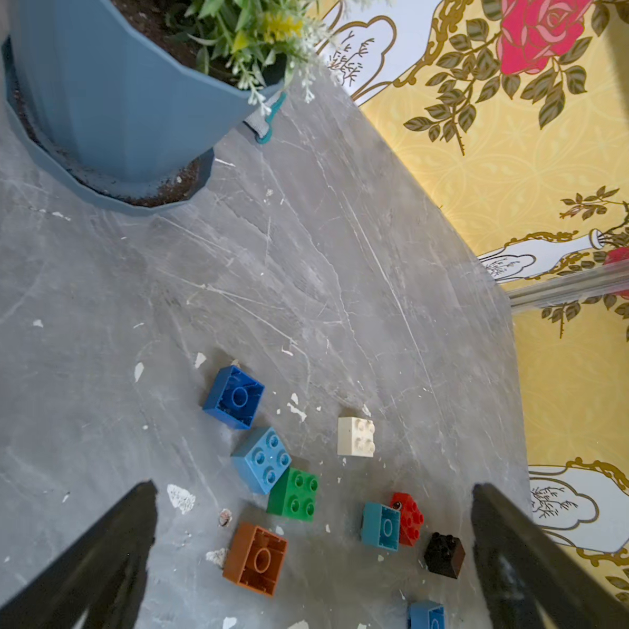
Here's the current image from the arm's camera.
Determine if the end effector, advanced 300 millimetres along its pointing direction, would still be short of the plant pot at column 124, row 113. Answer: nope
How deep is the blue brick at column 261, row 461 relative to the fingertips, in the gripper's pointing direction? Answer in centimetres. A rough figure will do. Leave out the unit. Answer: 11
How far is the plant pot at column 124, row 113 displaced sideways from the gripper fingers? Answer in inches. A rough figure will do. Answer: left: 4
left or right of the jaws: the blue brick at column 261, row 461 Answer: left
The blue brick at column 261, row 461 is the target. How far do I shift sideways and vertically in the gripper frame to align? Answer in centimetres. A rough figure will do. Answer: left: 3 / down: 12
